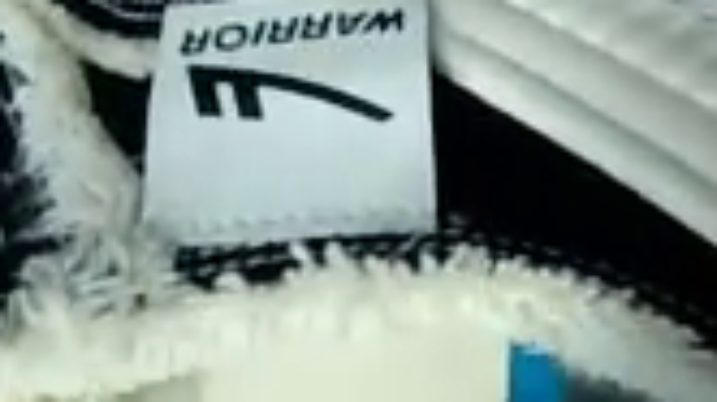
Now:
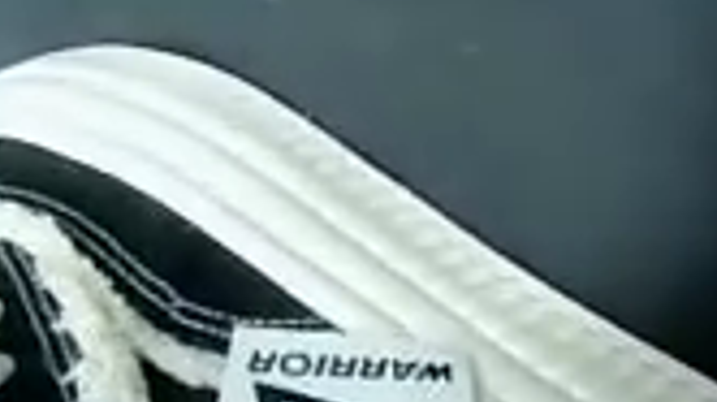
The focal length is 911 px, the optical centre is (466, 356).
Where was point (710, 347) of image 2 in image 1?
out of view
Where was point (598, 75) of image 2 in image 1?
out of view
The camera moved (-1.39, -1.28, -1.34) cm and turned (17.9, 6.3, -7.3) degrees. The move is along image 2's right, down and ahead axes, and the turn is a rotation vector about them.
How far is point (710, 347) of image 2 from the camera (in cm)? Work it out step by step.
Match in image 1: out of view, so can't triangulate
Estimated depth ≈ 13.5 cm
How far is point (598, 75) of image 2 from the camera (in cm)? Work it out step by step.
Match in image 1: out of view, so can't triangulate
Estimated depth ≈ 12.6 cm
